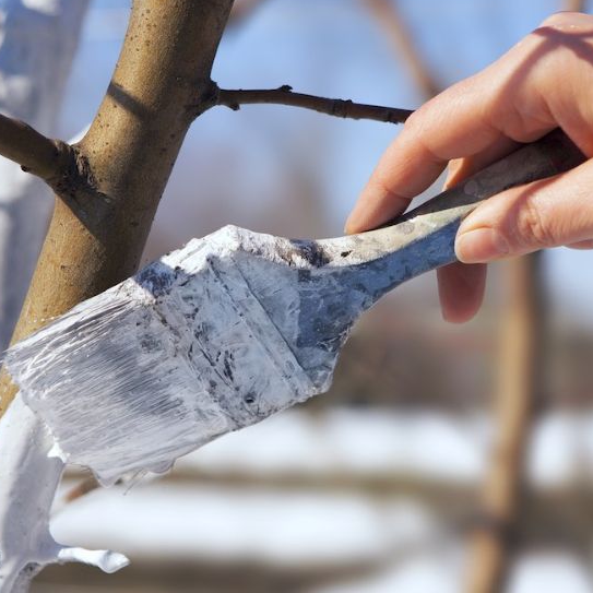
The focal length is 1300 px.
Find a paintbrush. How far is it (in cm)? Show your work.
Location: (235, 328)
Opposite edges: (43, 419), (580, 153)
Span in the image = sqrt((580 - 43)^2 + (419 - 153)^2) = 599 px
Real span ≈ 17.8 cm
Distance = focal length * real span / span in the image = 1300 * 17.8 / 599 = 38.6 cm
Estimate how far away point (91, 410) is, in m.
0.388
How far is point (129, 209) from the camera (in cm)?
39.5
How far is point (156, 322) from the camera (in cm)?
37.6
